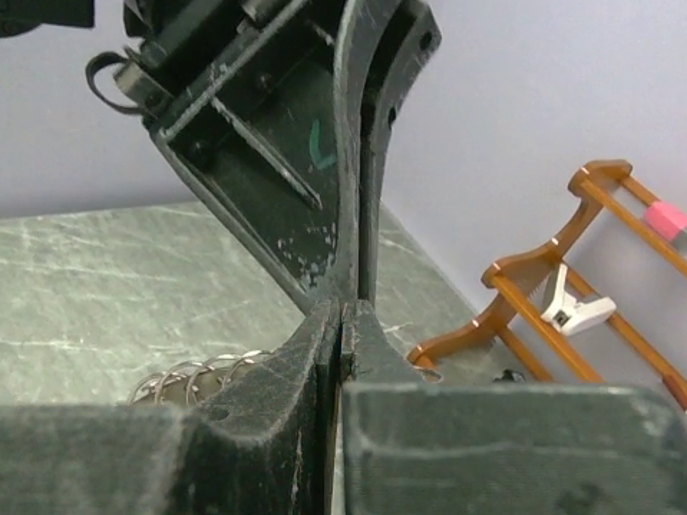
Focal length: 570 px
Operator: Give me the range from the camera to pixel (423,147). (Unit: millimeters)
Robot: 895 millimeters
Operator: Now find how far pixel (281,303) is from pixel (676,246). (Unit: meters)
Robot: 0.444 meters
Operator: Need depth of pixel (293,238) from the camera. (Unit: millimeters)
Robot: 173 millimeters
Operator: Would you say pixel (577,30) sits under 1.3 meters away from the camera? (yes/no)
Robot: yes
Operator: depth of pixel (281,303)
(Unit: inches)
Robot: 27.8 inches
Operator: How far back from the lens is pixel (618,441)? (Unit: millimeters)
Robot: 34 millimeters
